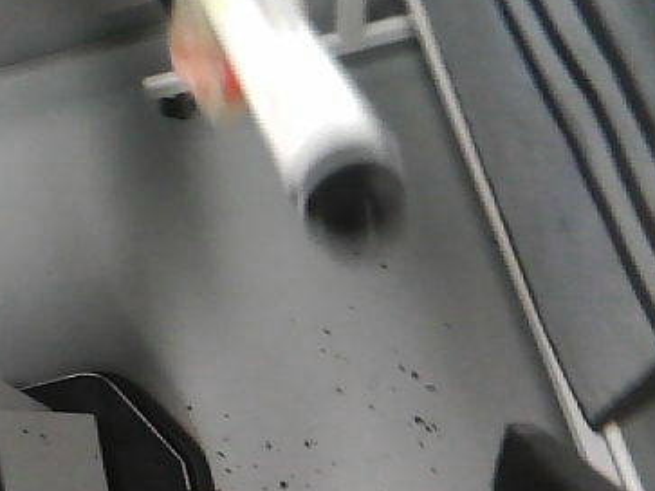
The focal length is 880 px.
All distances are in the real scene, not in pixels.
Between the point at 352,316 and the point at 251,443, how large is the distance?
0.667 ft

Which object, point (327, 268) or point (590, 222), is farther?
point (327, 268)

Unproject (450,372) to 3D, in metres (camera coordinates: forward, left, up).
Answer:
(1.098, -0.149, -0.156)

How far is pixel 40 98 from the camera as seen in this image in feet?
4.10

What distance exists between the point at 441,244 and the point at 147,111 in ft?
1.48

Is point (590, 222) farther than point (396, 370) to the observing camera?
No

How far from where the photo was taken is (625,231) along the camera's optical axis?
49.1cm

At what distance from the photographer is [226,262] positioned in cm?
115.8

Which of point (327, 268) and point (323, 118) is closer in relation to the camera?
point (323, 118)

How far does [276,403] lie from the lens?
3.569ft

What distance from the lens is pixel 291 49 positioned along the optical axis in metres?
0.14

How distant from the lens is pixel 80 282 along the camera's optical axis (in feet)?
3.77

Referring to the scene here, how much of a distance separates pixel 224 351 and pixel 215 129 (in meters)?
0.32

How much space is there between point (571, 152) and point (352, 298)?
2.047ft

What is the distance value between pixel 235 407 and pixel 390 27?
538 mm

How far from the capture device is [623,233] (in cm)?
49.4

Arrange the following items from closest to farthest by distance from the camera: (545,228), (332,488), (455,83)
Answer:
(545,228)
(455,83)
(332,488)

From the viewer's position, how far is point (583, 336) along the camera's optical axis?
591 millimetres

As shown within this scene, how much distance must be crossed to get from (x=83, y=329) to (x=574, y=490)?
3.567 feet

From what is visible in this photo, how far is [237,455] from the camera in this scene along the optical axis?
106.4 cm

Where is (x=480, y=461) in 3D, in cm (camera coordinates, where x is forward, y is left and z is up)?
(105.8, -17.9, -25.4)

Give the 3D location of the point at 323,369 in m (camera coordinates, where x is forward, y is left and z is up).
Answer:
(1.102, 0.005, -0.154)

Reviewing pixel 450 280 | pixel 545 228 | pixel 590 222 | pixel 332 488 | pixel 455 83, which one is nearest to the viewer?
pixel 590 222
